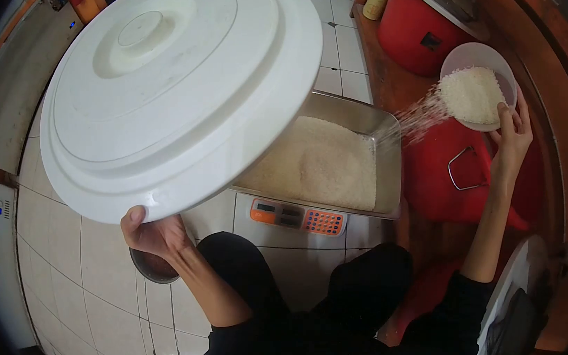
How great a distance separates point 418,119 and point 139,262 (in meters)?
0.852

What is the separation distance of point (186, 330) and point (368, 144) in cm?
96.7

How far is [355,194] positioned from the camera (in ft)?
2.009

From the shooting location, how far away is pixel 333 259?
27.97 inches

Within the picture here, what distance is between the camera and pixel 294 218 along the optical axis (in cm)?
67.2

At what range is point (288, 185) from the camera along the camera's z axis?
0.555 metres

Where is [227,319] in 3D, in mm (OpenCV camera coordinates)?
(-93, 228, 278)

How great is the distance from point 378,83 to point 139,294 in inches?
52.15

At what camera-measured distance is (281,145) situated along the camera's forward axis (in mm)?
589

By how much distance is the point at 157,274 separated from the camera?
569mm

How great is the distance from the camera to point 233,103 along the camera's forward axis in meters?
0.195

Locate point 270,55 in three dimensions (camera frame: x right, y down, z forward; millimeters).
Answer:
(-16, -135, 210)

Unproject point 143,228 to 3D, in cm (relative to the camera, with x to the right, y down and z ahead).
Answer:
(-15.7, 5.8, 19.6)

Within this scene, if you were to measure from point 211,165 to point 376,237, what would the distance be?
725 mm

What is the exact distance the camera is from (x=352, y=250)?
71.9 centimetres

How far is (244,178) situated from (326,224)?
0.991 ft

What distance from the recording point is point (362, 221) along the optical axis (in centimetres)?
75.6
